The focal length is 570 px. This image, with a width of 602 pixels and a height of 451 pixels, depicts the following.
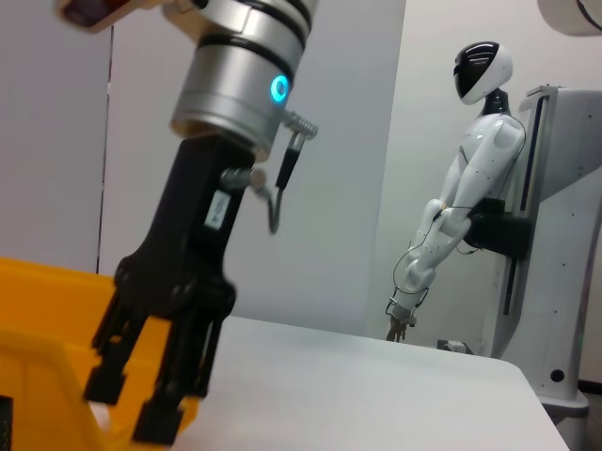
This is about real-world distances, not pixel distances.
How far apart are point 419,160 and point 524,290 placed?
0.853 meters

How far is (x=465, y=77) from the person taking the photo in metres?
1.987

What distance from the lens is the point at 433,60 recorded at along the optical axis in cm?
255.9

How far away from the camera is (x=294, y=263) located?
823 mm

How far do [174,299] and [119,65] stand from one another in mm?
597

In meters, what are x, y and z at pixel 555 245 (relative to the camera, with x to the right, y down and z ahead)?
(0.876, 0.059, 1.945)

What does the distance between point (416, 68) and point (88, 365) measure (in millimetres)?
2369

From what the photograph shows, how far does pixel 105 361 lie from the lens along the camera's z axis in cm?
33.4

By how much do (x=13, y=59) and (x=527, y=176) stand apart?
171.4 centimetres

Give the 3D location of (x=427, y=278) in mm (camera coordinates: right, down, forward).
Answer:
(440, 168, 1906)

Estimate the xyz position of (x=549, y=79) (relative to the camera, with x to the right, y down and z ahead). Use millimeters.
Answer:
(1124, -658, 2554)

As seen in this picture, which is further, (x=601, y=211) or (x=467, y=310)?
(x=467, y=310)

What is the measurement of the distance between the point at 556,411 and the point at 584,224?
655 mm

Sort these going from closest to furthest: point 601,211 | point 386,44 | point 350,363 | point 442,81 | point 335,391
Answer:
point 335,391
point 350,363
point 386,44
point 601,211
point 442,81

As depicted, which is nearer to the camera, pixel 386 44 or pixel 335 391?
pixel 335 391

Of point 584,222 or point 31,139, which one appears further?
point 584,222

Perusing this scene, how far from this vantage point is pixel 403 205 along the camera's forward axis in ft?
8.697

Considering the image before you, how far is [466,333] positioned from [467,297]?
0.561 feet

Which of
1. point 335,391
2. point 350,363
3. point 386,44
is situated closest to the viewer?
point 335,391

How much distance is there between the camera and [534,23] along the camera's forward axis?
8.249 feet

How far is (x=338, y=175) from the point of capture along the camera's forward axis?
802 mm

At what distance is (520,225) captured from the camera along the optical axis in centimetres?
192.6

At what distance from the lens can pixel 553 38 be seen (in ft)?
8.273
